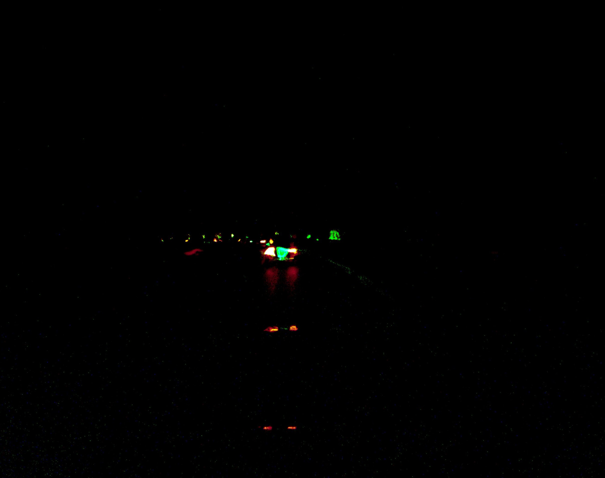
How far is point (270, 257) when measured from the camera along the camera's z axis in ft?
40.2

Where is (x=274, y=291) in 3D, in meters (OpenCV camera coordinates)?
(-0.97, 1.61, 6.88)

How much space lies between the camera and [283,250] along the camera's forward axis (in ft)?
40.7

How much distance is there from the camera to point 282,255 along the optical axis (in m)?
12.3

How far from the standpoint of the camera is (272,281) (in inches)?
316

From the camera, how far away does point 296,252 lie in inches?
489

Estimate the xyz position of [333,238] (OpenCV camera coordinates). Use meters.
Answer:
(3.28, 0.11, 28.15)

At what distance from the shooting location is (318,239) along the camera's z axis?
3105 cm

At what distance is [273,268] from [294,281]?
3751 mm

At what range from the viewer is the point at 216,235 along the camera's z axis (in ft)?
238

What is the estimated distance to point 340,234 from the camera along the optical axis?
28238mm

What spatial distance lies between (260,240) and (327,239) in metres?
31.1

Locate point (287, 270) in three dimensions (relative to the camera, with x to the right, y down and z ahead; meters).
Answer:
(-0.95, 1.59, 11.18)

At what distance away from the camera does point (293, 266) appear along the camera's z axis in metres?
12.2
